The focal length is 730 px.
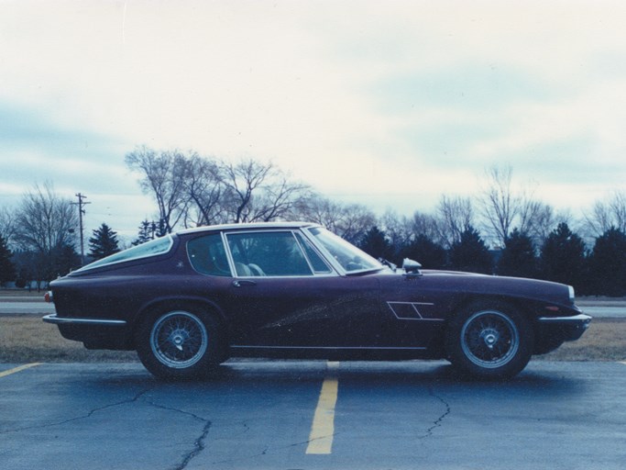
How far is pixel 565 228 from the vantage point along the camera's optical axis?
50.0 metres

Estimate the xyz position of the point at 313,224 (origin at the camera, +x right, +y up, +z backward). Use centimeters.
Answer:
(0, 11, -726)

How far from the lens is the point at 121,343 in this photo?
267 inches

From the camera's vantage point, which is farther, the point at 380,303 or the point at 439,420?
the point at 380,303

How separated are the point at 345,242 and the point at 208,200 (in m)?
48.5

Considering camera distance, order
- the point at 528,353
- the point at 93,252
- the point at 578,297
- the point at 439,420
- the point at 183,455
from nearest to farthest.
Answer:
the point at 183,455
the point at 439,420
the point at 528,353
the point at 578,297
the point at 93,252

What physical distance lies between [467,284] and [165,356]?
2838 millimetres

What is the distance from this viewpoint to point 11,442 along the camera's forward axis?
4.49 meters

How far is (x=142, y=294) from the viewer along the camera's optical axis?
6.70 m

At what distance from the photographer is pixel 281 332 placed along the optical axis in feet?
21.5

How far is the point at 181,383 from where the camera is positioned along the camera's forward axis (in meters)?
6.57

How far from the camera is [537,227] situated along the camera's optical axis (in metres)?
72.5

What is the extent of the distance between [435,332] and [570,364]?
1.86 meters

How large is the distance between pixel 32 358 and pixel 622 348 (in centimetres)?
787

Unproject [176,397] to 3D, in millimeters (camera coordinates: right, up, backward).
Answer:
(-1107, -1311, -5898)

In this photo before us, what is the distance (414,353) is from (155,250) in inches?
104

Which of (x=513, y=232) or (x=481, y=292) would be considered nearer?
(x=481, y=292)

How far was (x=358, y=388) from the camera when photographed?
617 centimetres

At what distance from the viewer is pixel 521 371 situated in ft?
22.7

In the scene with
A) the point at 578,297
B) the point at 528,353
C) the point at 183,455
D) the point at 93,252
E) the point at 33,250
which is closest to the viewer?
the point at 183,455

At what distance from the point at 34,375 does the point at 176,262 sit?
1774 mm

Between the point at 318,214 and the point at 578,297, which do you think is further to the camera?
the point at 318,214

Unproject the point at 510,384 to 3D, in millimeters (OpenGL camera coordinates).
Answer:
(1710, -1293, -6316)
